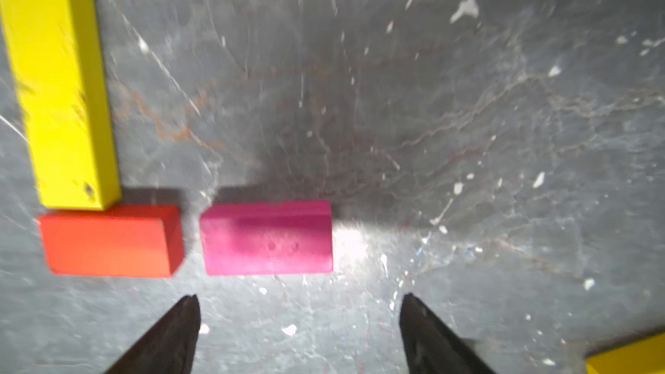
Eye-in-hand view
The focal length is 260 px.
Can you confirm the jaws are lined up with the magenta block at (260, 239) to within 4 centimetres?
yes
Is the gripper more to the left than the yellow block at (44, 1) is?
no
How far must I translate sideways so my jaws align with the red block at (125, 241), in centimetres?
8.2 centimetres left
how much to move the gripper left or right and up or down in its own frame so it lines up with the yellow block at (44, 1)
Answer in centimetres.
9.7 centimetres left, 9.5 centimetres up
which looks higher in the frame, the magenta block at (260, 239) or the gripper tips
the magenta block at (260, 239)
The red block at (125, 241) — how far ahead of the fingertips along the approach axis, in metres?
0.025 metres
